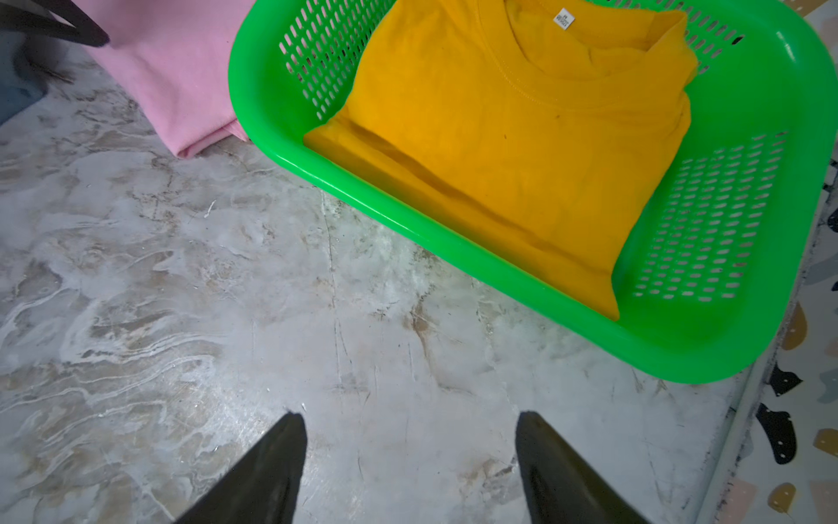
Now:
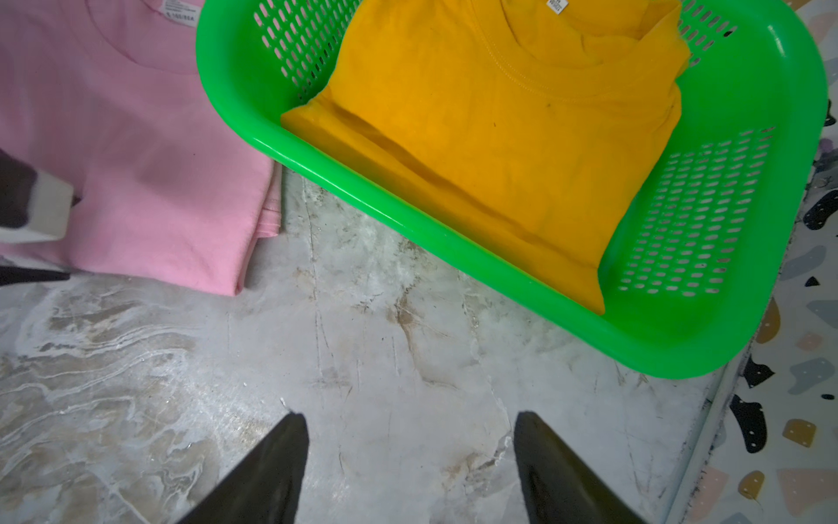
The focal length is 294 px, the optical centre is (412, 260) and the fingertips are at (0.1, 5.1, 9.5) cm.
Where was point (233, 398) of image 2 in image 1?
[257, 403]
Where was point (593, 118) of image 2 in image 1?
[602, 128]
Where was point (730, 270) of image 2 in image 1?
[747, 274]
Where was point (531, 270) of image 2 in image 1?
[544, 276]
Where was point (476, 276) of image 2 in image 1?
[490, 282]
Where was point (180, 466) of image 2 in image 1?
[207, 468]
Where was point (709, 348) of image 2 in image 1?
[727, 352]
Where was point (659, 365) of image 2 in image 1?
[675, 369]
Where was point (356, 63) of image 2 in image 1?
[372, 84]
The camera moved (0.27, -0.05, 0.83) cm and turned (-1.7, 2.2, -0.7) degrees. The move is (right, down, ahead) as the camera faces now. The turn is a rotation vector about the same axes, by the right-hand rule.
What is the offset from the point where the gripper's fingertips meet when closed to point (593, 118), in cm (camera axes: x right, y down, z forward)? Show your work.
Match in image 1: (602, 128)
Lens distortion: small
Corrected for the turn = (602, 128) rotated by (1.7, -2.2, 0.7) degrees = (590, 123)
Parallax in y = 123 - 118 = 5 px, too small to triangulate
Depth by eye: about 22.7 cm
Right of the camera: about 14.0 cm
Down from the camera: about -10.2 cm
From the fingertips = (right, down, depth) - fingertips = (14.0, -10.2, 22.7) - (0.1, 5.1, 9.5) = (13.9, -15.3, 13.2) cm
Would closing now pinch that exact spot? no
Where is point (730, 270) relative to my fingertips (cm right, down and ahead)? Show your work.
Match in image 1: (747, 274)
Lens distortion: small
Corrected for the turn = (747, 274) rotated by (1.7, -2.2, 0.7) degrees = (722, 269)
Parallax in x = 722 - 730 = -8 px, too small to triangulate
Depth by eye: about 19.1 cm
Right of the camera = (x - centre x) * depth / focal length = (730 - 412) * 19.1 / 294 = 20.7 cm
Down from the camera = (y - centre y) * depth / focal length = (270 - 260) * 19.1 / 294 = 0.6 cm
From the fingertips = (right, down, depth) - fingertips = (20.7, 0.6, 19.1) - (0.1, 5.1, 9.5) = (20.6, -4.5, 9.6) cm
Would closing now pinch that exact spot? no
